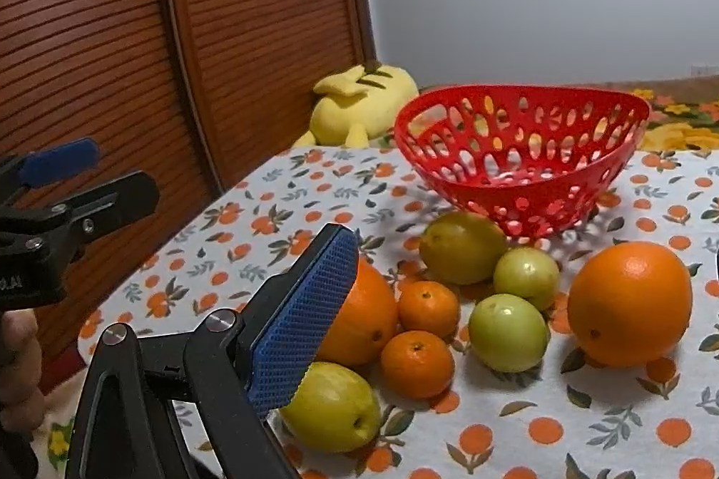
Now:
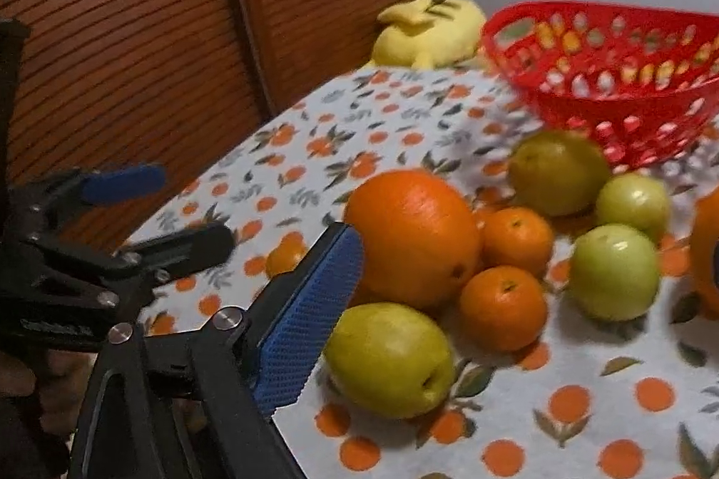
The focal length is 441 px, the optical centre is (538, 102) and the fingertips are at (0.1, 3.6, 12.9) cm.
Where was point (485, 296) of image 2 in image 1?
[399, 354]
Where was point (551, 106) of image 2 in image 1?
[455, 191]
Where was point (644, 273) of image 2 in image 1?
[530, 333]
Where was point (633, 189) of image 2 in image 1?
[524, 262]
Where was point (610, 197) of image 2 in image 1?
[505, 270]
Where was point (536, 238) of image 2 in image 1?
[443, 306]
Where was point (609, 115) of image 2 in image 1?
[501, 200]
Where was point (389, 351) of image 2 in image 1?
[324, 398]
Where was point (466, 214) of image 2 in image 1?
[384, 287]
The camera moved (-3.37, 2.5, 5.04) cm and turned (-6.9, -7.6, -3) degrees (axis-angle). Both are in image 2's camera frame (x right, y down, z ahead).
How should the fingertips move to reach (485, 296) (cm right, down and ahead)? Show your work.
In image 1: (399, 354)
Lens distortion: too large to triangulate
Depth by eye ~ 20.1 cm
Right of the camera ~ -2.6 cm
Down from the camera ~ 9.5 cm
Offset = (right, down, depth) - fingertips = (-2.6, 9.5, 20.1) - (0.1, 3.6, 12.9) = (-2.7, 5.9, 7.2) cm
If I closed now, would that point be between the fingertips? no
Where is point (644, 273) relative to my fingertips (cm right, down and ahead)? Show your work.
In image 1: (530, 333)
Lens distortion: too large to triangulate
Depth by eye ~ 20.4 cm
Right of the camera ~ 5.3 cm
Down from the camera ~ 8.5 cm
Offset = (right, down, depth) - fingertips = (5.3, 8.5, 20.4) - (0.1, 3.6, 12.9) = (5.2, 4.9, 7.5) cm
If I closed now, would that point be between the fingertips? no
